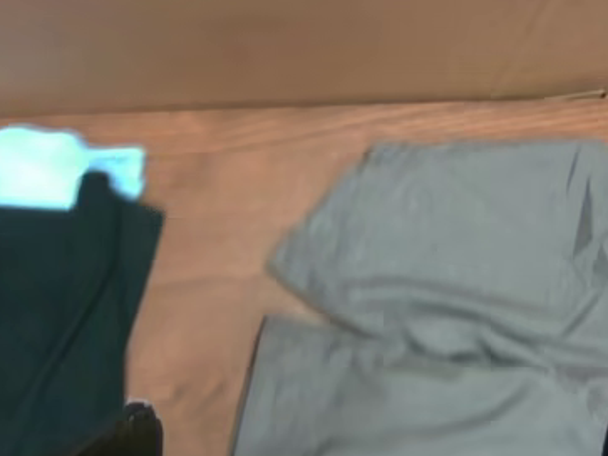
(1) what is distance between the surface at (515, 248) and the surface at (230, 29)
Reply in plain English.
Solution: From the surface at (515, 248) to the surface at (230, 29) it is 31.5cm.
(2) What's the camera's distance to the surface at (82, 153)? Reply in plain English.
Solution: The camera is separated from the surface at (82, 153) by 49.8cm.
(3) How far is the surface at (458, 419) from the surface at (570, 357)? Reply in plain English.
Solution: Measured in 3D, the distance from the surface at (458, 419) to the surface at (570, 357) is 12.0cm.
(4) What distance separates the surface at (570, 357) from the camera? Reply in plain English.
Solution: The distance between the lens and the surface at (570, 357) is 46.0cm.
(5) Using depth, how far is the surface at (82, 153) from the surface at (32, 270)? Reply in plain English.
Solution: Measured in 3D, the distance from the surface at (82, 153) to the surface at (32, 270) is 10.6cm.
(6) Let me know the depth of the surface at (515, 248). Reply in plain English.
Solution: Measured from the camera, the surface at (515, 248) is 49.5cm away.
(7) Depth to the surface at (458, 419), please. Reply in plain English.
Solution: In camera coordinates, the surface at (458, 419) has a depth of 44.5cm.
